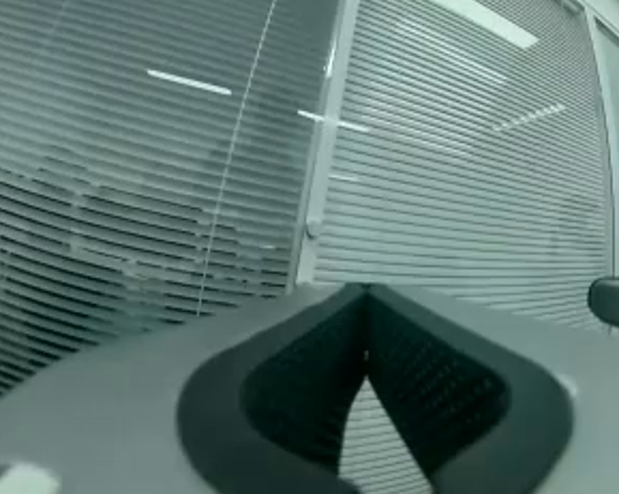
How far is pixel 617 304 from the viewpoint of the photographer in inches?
5.28

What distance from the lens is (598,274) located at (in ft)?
2.927

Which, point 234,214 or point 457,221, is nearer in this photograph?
point 234,214

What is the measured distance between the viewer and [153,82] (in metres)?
0.530

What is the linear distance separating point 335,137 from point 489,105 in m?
0.491

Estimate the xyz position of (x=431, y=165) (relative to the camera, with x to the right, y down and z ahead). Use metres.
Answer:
(0.282, -0.179, 0.699)

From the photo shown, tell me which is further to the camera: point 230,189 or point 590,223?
point 590,223

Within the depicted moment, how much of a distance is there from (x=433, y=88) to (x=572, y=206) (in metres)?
0.634

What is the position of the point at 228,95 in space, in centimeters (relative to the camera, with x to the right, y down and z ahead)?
(-16.5, -27.8, 56.9)

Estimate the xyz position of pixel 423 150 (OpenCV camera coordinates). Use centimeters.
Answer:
(26.1, -21.4, 69.2)

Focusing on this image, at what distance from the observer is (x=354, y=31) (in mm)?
620

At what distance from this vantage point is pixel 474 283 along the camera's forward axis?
0.748 metres

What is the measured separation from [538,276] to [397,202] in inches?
20.04

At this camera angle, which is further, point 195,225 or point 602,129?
point 602,129

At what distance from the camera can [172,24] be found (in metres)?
0.521

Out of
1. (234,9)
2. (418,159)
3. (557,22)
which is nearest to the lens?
(234,9)

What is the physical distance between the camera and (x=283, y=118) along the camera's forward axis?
1.977ft

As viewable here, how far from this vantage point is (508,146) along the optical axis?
2.479 feet

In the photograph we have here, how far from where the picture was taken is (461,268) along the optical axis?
2.414 feet

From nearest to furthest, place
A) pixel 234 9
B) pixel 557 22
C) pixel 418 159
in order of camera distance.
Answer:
pixel 234 9
pixel 418 159
pixel 557 22

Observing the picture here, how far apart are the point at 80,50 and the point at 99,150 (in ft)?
0.659

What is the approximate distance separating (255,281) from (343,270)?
170 mm

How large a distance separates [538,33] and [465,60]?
17.70 inches
